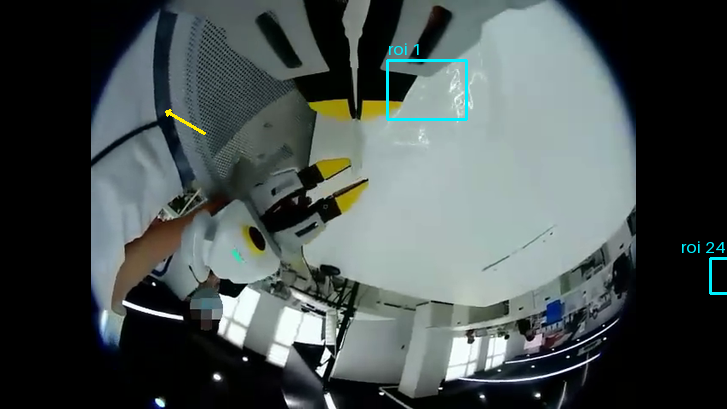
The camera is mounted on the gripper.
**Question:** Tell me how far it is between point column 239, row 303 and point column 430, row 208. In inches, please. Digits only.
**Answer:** 178.3

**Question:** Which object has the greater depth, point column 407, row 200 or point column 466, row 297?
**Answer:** point column 466, row 297

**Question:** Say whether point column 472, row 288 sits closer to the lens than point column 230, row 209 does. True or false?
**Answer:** false

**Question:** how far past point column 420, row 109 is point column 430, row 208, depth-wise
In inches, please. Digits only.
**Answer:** 5.0

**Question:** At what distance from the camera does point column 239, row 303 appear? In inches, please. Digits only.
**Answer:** 117.0

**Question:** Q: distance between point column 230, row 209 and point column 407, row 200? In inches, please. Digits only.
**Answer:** 11.0

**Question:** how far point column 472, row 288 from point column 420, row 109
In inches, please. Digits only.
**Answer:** 29.6

